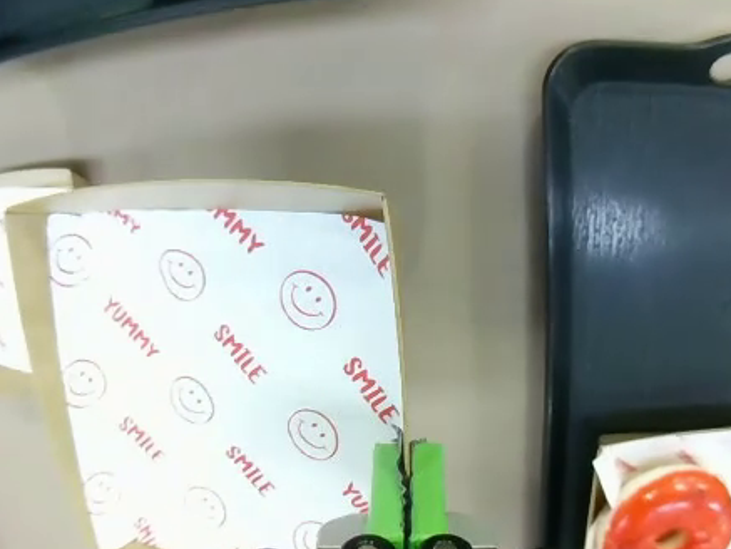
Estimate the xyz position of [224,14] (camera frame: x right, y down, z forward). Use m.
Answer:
(-0.083, -0.153, 0.330)

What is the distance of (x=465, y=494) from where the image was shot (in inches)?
14.40

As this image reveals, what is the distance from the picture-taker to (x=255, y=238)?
0.140 metres

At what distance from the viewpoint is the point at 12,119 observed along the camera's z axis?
35.8 centimetres

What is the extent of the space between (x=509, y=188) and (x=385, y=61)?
0.098m

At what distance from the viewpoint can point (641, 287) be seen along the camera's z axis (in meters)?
0.322

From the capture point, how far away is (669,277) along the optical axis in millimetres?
319

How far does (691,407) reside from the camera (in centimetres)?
33.1

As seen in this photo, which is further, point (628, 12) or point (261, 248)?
point (628, 12)

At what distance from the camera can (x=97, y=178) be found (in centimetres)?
35.8

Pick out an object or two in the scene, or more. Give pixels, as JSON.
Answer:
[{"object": "box", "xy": [219, 379]}]

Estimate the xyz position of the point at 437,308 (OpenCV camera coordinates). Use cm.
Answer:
(4.1, 1.9, 34.5)

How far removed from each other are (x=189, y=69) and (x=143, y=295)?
9.06 inches

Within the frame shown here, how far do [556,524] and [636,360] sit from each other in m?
0.116

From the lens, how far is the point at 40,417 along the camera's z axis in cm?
39.7

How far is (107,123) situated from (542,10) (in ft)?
0.871

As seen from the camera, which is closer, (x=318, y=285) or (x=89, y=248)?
(x=318, y=285)

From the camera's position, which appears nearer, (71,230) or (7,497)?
(71,230)
